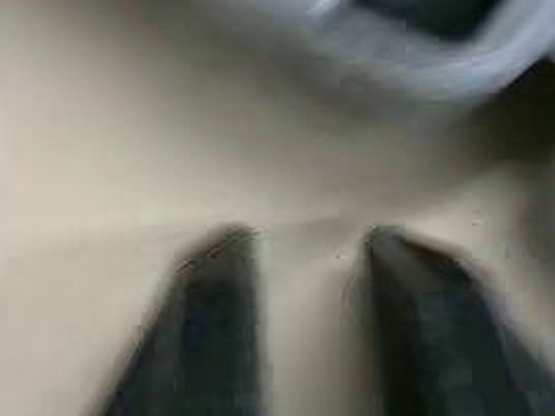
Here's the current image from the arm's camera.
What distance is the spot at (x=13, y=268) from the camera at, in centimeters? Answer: 9.2 cm
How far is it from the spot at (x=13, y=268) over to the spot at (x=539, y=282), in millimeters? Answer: 65 mm
